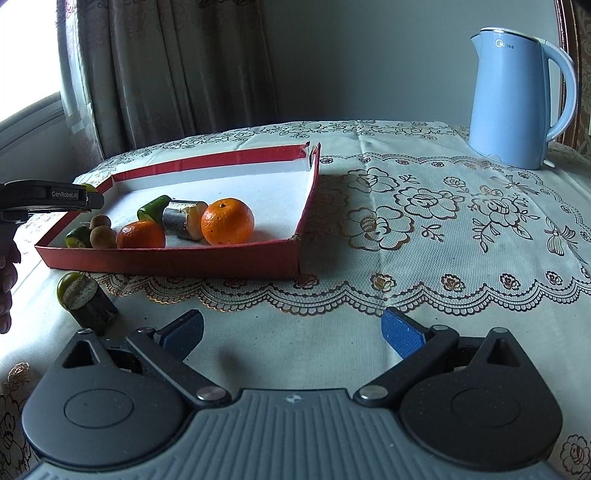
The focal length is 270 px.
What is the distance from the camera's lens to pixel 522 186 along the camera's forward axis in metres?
0.262

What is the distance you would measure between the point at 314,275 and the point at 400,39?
3.311 ft

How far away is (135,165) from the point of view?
0.475 m

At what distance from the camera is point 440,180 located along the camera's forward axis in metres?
0.287

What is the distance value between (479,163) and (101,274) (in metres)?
0.481

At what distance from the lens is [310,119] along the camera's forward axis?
1.134 meters

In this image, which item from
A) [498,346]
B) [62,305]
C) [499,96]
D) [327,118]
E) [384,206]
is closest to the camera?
[498,346]

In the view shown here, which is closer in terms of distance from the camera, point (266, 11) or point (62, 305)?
point (62, 305)

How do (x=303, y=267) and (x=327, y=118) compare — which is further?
(x=327, y=118)

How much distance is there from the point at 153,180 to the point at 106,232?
5.51 inches

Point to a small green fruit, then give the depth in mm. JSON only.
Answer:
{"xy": [67, 283], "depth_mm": 165}

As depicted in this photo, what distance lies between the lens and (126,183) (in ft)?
1.158

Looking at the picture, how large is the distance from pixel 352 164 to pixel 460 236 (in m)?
0.178

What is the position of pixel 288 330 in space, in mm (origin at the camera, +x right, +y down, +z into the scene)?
(-2, 48, 154)

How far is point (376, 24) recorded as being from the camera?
741mm

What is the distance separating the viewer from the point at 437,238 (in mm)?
202

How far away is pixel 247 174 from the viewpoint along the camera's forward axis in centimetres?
32.9

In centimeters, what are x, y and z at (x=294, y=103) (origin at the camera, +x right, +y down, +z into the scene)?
(0.7, -64.1, 113.2)
